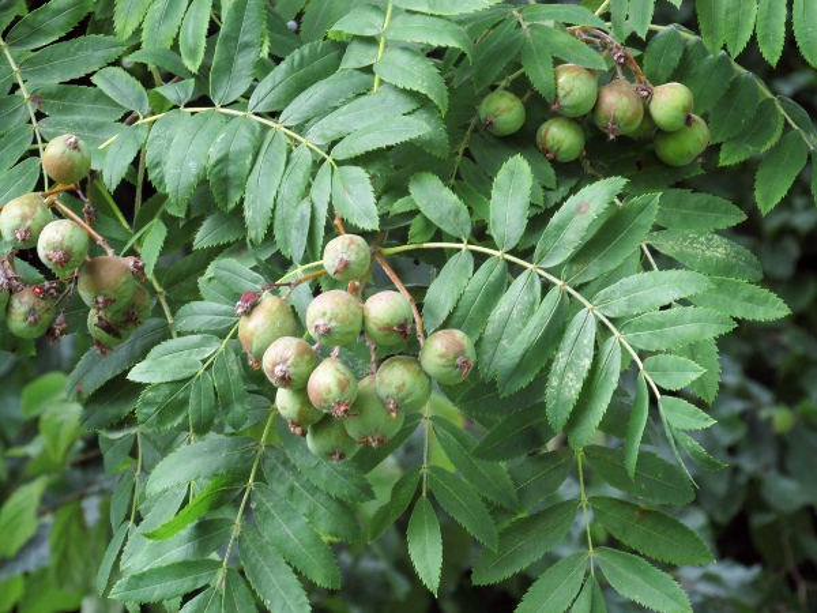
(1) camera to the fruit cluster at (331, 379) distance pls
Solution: 51.2 cm
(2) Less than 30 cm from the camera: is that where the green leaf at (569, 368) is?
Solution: no
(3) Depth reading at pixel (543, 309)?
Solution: 54.1 cm
